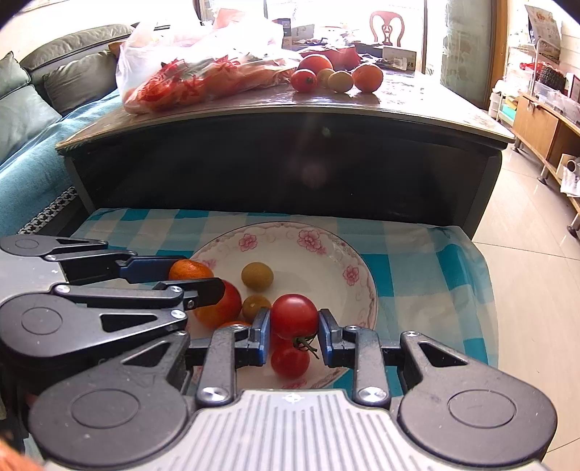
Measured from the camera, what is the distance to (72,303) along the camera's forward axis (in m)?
0.083

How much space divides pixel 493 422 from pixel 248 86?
0.339 metres

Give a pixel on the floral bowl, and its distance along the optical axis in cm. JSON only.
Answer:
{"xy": [357, 286], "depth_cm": 21.8}

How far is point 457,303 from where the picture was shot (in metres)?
0.203

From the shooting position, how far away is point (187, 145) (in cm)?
27.2

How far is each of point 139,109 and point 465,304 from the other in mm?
408

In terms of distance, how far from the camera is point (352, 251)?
0.763 ft

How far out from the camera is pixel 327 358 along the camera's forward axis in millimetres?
94

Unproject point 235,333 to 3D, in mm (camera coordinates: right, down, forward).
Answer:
(-21, 31, 96)

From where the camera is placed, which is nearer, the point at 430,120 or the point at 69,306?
the point at 69,306

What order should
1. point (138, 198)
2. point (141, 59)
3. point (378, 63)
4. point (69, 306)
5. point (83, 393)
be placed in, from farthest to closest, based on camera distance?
1. point (378, 63)
2. point (138, 198)
3. point (141, 59)
4. point (69, 306)
5. point (83, 393)

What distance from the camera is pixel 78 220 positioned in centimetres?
41.1

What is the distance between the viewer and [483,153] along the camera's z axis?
8.14 inches

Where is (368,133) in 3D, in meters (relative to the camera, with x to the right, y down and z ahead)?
(0.070, -0.109, 0.227)

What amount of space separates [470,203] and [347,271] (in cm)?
16.9

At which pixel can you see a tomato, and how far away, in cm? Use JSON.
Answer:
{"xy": [294, 315], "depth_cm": 12.6}

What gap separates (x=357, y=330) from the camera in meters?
0.097

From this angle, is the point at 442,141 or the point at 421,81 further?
the point at 421,81
